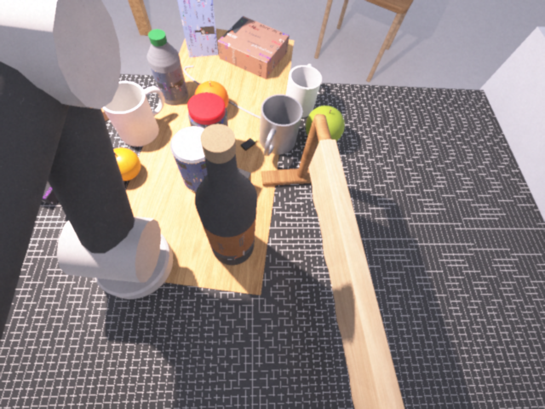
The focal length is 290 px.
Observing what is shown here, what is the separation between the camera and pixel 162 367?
0.431 m

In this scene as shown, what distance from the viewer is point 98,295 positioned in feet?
1.531

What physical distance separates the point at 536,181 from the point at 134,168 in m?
0.816

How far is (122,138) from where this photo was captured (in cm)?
58.2

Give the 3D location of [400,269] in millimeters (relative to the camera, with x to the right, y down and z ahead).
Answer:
(233, 118, 525)

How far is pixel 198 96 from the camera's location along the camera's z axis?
500 millimetres

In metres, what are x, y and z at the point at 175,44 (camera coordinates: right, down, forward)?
(-0.630, -1.040, 1.881)

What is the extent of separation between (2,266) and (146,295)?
0.267 meters

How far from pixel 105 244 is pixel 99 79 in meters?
0.197

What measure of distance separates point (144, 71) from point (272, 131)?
5.252ft

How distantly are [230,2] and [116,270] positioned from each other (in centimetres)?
234.7

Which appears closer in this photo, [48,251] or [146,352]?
[146,352]

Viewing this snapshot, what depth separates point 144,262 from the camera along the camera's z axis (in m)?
0.393

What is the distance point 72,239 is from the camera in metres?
0.361

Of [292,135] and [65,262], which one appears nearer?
[65,262]

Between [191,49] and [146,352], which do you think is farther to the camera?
[191,49]

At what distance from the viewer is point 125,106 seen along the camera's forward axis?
0.584 metres

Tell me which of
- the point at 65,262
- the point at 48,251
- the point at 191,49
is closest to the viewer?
the point at 65,262

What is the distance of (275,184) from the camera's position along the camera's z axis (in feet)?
1.881

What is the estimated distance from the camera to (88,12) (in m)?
0.223

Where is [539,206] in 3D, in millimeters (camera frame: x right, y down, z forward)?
(559, 4, 605)

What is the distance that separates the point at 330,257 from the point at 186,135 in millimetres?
304

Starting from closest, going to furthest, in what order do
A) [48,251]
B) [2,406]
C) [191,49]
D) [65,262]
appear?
1. [65,262]
2. [2,406]
3. [48,251]
4. [191,49]
